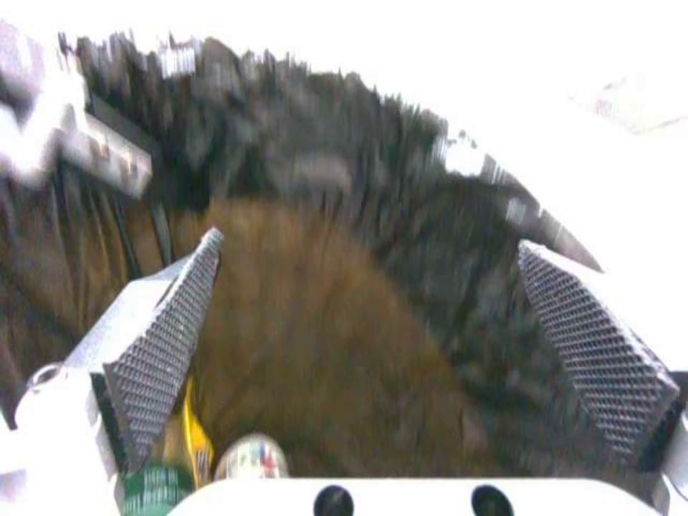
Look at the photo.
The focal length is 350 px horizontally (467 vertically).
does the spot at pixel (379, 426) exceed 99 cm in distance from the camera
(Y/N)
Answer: N
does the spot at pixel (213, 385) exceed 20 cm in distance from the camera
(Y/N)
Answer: Y
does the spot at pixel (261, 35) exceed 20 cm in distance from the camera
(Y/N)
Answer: Y
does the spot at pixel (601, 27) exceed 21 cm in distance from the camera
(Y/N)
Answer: Y
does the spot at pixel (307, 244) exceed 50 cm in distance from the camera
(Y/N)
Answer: N
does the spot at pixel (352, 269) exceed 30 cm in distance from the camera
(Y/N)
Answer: Y
